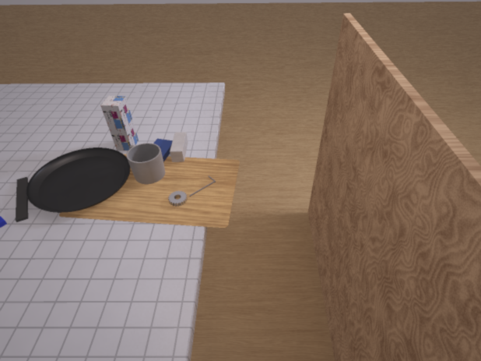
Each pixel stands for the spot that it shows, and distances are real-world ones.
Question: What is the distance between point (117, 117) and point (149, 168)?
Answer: Approximately 15.9 centimeters.

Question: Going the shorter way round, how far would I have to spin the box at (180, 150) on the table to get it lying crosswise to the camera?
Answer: Approximately 90 degrees.

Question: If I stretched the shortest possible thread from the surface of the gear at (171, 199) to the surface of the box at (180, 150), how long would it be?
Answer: Approximately 10.6 centimeters.

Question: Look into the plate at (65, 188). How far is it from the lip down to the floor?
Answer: Approximately 1.4 centimeters.

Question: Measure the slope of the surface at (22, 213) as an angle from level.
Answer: Approximately 1 degree.

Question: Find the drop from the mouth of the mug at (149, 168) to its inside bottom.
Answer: Approximately 5.8 centimeters.

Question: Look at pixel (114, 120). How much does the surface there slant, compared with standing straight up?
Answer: Approximately 0 degrees.

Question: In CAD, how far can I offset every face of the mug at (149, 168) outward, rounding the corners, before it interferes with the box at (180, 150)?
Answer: Approximately 2.5 centimeters.

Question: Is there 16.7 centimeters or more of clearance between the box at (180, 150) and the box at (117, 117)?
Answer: No.

